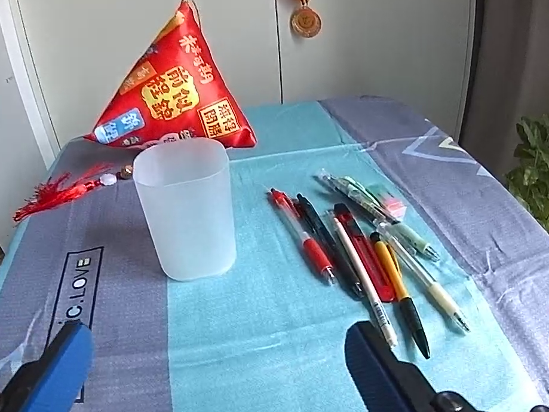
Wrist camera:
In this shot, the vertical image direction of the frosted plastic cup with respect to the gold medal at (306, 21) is down.
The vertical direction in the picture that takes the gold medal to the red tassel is down.
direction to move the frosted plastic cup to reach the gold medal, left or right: right
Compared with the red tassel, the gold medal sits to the right in the photo.
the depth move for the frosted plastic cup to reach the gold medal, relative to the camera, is farther
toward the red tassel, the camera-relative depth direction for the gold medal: closer
